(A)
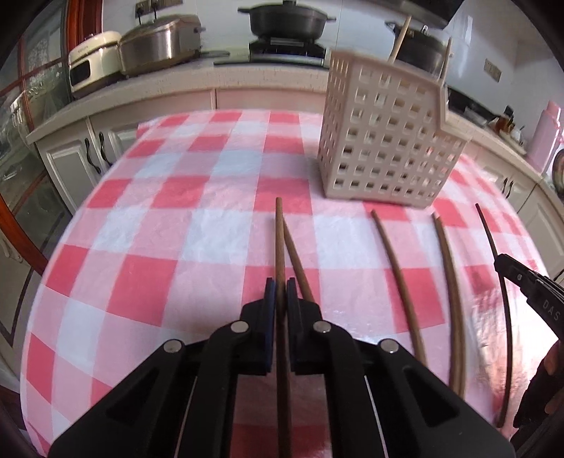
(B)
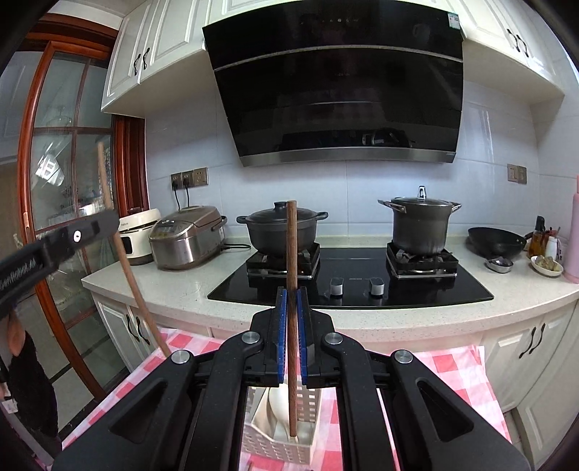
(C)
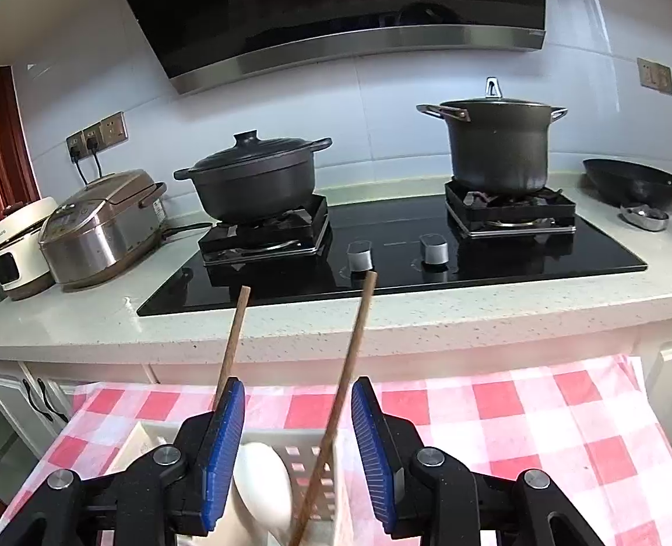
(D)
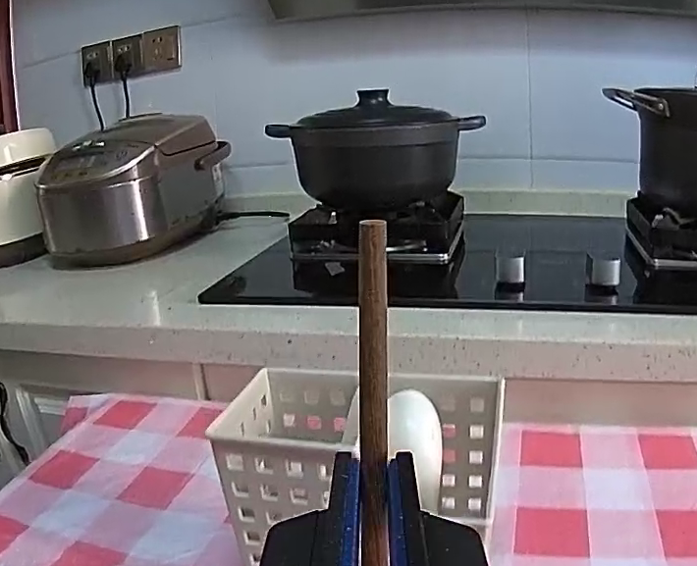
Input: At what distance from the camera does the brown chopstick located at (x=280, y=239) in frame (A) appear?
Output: That's 17.5 cm.
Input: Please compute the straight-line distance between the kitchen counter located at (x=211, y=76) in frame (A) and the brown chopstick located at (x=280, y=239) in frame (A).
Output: I'd say 36.4 cm.
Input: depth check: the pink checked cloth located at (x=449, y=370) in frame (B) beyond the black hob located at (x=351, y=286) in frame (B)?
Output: No.
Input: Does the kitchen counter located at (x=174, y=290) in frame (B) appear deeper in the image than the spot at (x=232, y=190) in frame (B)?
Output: No.
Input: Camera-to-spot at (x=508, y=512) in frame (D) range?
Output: About 43.4 cm.
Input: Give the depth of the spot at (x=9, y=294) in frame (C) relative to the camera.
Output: Depth: 71.5 cm.
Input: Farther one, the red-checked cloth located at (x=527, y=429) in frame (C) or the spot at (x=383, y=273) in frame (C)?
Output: The spot at (x=383, y=273) in frame (C), it's more distant.
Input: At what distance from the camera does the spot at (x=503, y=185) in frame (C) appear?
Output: 54.1 cm.
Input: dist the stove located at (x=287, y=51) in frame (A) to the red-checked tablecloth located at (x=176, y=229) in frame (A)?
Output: It comes to 57.9 cm.
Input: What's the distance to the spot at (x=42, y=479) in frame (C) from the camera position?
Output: Roughly 30.3 cm.
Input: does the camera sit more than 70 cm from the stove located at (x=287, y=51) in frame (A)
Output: No.
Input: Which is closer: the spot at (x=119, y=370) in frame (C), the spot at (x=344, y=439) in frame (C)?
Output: It's the spot at (x=344, y=439) in frame (C).
